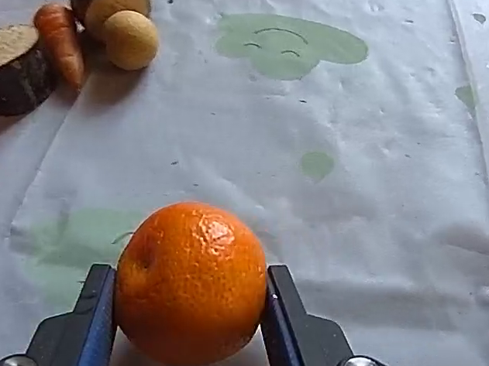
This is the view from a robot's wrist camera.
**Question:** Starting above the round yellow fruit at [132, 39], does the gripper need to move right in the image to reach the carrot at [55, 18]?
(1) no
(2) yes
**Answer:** (1)

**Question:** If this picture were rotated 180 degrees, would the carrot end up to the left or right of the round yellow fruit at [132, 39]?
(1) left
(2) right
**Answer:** (2)

